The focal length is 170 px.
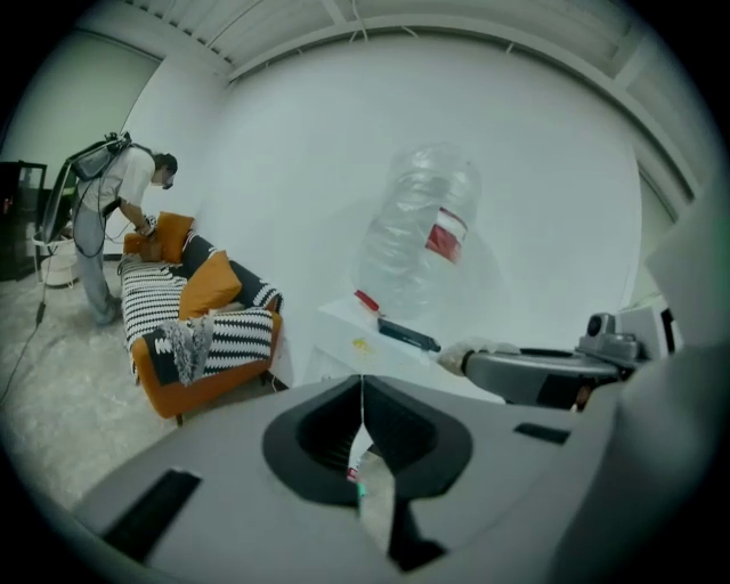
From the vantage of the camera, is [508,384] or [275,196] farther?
[275,196]

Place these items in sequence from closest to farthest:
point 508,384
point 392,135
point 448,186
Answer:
point 508,384, point 448,186, point 392,135

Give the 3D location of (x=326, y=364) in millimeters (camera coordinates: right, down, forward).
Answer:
(-104, 198, 438)

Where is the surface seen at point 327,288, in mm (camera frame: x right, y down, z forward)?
(-166, -15, 759)

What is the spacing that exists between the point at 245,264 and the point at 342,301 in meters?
0.836

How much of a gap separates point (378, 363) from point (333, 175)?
802 mm

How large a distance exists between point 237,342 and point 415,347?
26.05 inches

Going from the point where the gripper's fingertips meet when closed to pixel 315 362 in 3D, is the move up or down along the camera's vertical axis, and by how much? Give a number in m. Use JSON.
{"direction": "down", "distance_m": 0.139}

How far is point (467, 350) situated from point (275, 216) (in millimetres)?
1016

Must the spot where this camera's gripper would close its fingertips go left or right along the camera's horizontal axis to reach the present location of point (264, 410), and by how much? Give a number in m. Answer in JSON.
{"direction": "left", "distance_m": 0.051}

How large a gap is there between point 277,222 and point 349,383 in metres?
0.958

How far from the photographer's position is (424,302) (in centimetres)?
41.0

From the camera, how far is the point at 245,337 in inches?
24.34

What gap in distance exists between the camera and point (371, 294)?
0.425m

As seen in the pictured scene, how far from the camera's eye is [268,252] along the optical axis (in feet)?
2.816

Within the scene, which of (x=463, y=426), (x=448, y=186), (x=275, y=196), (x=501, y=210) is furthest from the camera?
(x=275, y=196)

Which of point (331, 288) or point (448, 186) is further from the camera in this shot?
point (331, 288)

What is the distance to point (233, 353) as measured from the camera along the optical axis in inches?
22.17

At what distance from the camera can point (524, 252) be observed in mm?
498

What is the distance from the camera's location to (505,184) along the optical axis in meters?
0.491

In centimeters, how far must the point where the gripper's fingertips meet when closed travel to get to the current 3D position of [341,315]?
29.9

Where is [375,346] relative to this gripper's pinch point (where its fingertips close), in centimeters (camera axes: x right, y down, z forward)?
(1.6, 6.8, 25.9)

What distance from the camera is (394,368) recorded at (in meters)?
0.362

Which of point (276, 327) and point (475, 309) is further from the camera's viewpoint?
point (276, 327)

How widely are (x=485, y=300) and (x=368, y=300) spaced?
452 millimetres

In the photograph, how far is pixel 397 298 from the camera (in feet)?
1.313

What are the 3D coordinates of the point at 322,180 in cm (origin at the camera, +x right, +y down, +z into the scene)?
(-20.5, -52.9, 72.8)
